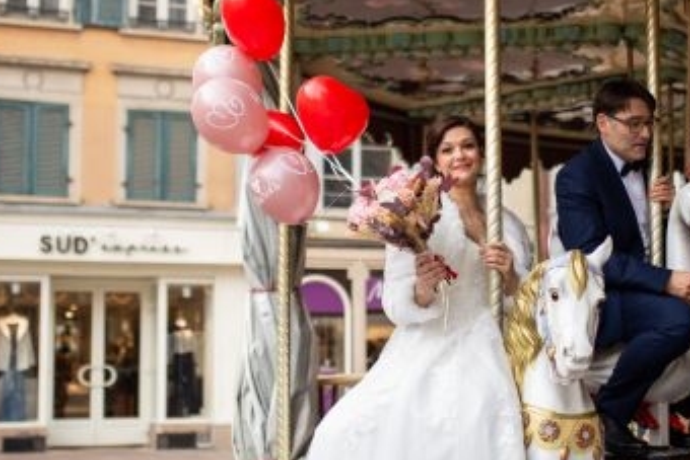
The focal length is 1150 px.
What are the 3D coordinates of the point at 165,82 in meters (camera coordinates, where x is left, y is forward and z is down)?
(3.15, 20.70, -2.62)

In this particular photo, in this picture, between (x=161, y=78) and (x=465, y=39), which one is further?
(x=161, y=78)

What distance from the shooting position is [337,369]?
2163 centimetres

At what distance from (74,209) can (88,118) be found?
164 centimetres

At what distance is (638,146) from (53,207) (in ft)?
53.8

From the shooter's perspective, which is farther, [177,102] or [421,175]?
[177,102]

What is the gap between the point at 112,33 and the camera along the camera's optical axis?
20567mm

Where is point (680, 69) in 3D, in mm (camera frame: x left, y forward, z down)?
(-2489, 8355, -1192)

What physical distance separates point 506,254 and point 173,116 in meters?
16.8

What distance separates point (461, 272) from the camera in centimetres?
459

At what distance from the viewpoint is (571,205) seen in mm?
4390

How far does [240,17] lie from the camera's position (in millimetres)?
5207

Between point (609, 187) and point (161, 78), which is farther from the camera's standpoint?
point (161, 78)

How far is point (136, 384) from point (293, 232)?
14666mm

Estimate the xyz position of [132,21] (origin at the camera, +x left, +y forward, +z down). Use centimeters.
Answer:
(371, 2070, -368)

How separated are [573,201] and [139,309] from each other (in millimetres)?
16985

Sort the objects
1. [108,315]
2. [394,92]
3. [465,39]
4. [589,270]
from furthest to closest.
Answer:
[108,315], [394,92], [465,39], [589,270]

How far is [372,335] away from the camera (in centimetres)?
2188

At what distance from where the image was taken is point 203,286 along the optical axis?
68.2 feet

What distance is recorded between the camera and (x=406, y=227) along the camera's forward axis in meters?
4.21

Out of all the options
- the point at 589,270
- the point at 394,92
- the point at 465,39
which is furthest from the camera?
the point at 394,92

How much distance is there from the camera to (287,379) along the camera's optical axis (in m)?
5.53

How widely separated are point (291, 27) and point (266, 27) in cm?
41
